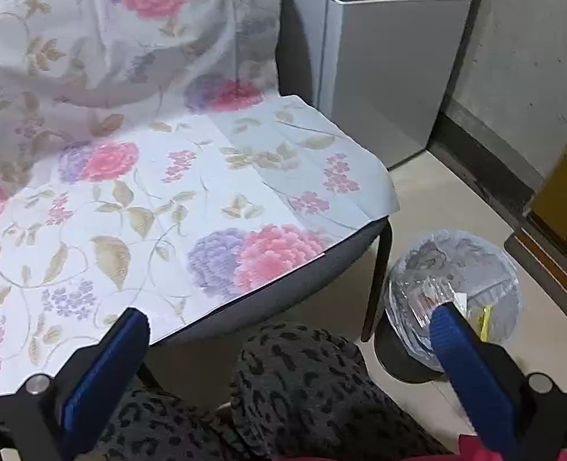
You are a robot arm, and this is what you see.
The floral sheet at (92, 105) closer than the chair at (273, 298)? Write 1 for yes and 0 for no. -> 0
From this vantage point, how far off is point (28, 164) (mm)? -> Estimated at 449 millimetres.
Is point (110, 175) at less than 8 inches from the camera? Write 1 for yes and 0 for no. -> 0
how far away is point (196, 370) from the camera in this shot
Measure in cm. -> Its depth is about 74.7 centimetres.
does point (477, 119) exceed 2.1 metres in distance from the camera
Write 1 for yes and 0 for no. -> 0
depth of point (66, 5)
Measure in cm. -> Looks like 34.5 centimetres.
